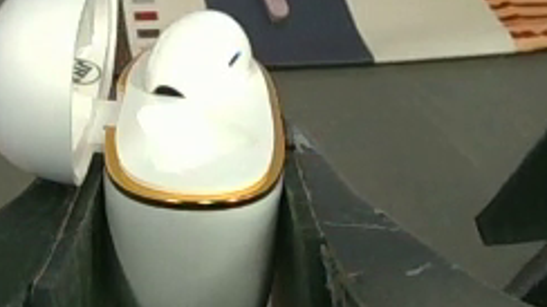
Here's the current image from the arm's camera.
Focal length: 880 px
- Give your best guess for how wide the white earbud at column 200, row 61 is. (in mm)
- Probably around 15 millimeters.
- Can you tell how far the charging case is from the camera? (in mm)
- Roughly 104 millimeters.
